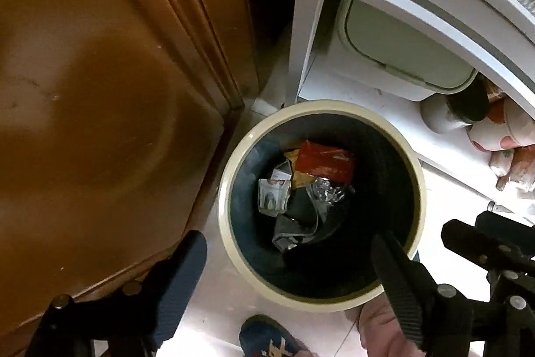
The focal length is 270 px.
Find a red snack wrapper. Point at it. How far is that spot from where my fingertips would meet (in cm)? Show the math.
Where the fingertips would meet: at (286, 236), depth ≈ 13.1 cm
Red snack wrapper: at (317, 160), depth ≈ 42.8 cm
Ahead = object depth − fingertip depth = 42.8 − 13.1 = 29.7 cm
Right of the fingertips ≈ 5.0 cm
Down from the fingertips ≈ -4.3 cm
Total distance = √(ahead² + right² + down²) = √(29.7² + 5.0² + (-4.3)²) = 30.4 cm
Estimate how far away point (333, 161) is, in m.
0.427
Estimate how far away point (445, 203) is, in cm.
50.7
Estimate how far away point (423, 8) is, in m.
0.121
